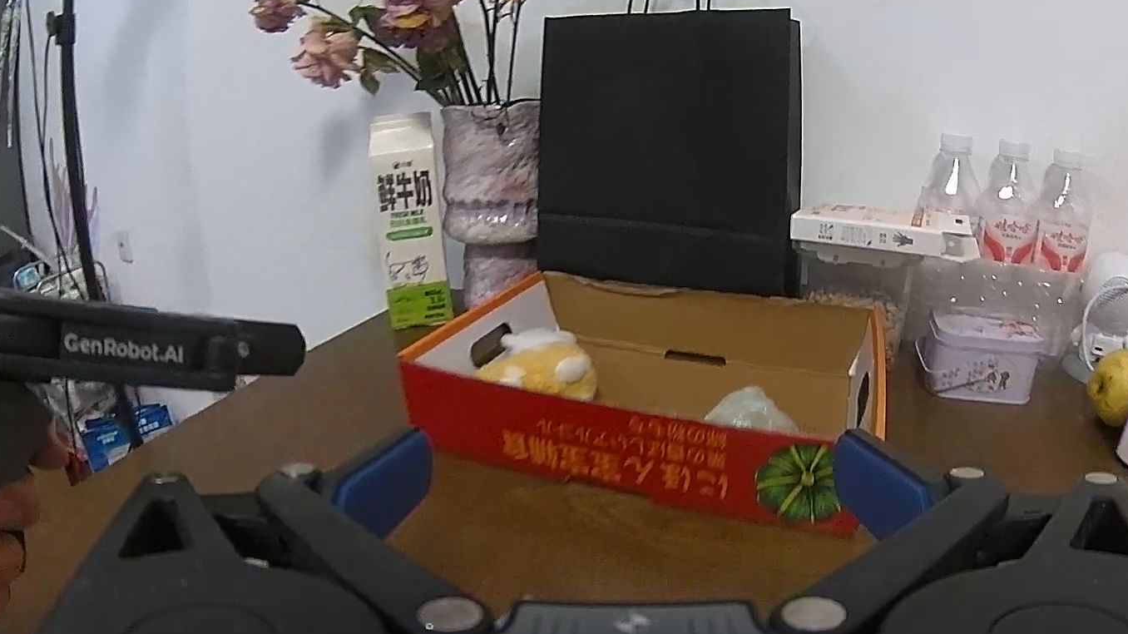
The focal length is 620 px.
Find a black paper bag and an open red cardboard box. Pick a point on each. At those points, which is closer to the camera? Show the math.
Black paper bag: pixel (671, 154), depth: about 55.9 cm
Open red cardboard box: pixel (634, 458), depth: about 37.2 cm
Depths: 37.2 < 55.9
Answer: open red cardboard box
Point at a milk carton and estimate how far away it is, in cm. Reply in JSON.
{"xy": [409, 233], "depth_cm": 63.8}
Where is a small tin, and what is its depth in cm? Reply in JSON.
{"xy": [979, 362], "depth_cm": 48.0}
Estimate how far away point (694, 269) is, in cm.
57.7
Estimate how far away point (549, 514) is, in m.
0.370
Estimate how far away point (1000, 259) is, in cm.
52.5
